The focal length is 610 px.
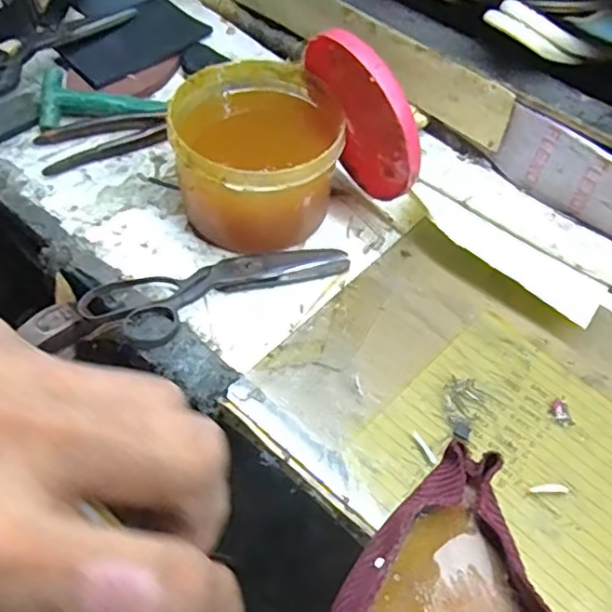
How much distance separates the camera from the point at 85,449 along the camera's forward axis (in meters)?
0.135

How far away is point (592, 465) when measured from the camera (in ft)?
1.179

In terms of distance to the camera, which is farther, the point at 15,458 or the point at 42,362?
the point at 42,362

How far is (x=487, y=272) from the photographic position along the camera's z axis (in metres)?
0.444

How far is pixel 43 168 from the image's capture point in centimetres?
48.8

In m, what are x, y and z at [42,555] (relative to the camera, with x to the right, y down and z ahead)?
(-0.052, 0.049, 0.117)

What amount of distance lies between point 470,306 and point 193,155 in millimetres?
212

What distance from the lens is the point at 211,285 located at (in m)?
0.412

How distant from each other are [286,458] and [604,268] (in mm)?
277

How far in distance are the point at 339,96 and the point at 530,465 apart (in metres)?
0.275

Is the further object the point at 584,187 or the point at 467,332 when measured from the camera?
the point at 584,187

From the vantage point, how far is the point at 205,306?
0.418 m

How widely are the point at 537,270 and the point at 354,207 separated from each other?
0.477 ft

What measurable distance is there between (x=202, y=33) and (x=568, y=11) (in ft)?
1.064

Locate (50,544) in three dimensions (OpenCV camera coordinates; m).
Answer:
(-0.051, 0.048, 0.120)

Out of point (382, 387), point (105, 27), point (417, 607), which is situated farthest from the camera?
point (105, 27)

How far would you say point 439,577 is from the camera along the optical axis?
0.231 metres

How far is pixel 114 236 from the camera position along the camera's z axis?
45.1 cm

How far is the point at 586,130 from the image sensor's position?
433 millimetres

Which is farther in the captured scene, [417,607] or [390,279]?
[390,279]

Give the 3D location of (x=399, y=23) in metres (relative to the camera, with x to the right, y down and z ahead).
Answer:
(0.077, -0.233, 0.510)

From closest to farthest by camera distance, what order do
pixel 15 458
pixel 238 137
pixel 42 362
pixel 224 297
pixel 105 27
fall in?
pixel 15 458, pixel 42 362, pixel 224 297, pixel 238 137, pixel 105 27

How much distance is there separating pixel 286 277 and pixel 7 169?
0.246 meters
